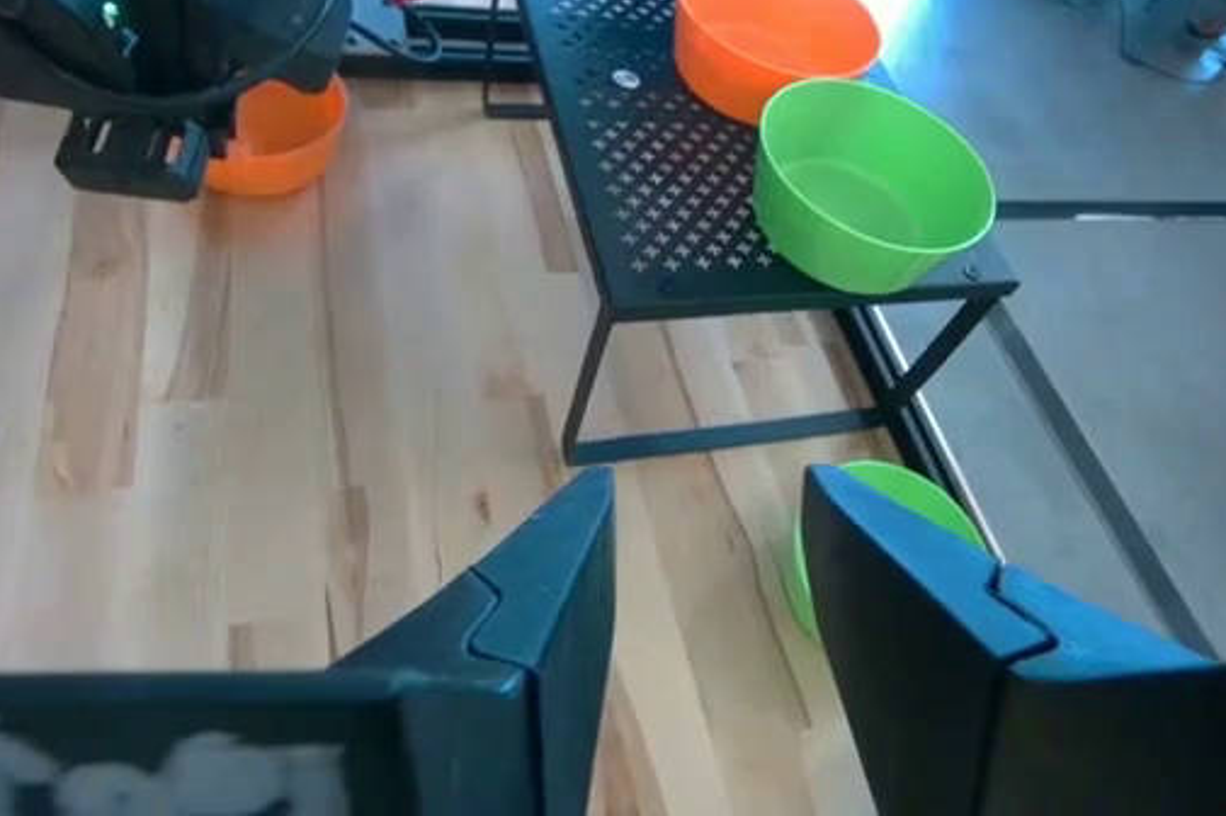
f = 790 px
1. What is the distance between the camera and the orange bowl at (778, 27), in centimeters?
46.5 cm
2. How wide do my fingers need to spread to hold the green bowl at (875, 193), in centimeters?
11.6 cm
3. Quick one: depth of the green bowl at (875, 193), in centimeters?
42.4 cm
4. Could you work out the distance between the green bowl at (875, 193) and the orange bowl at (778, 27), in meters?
0.124 m
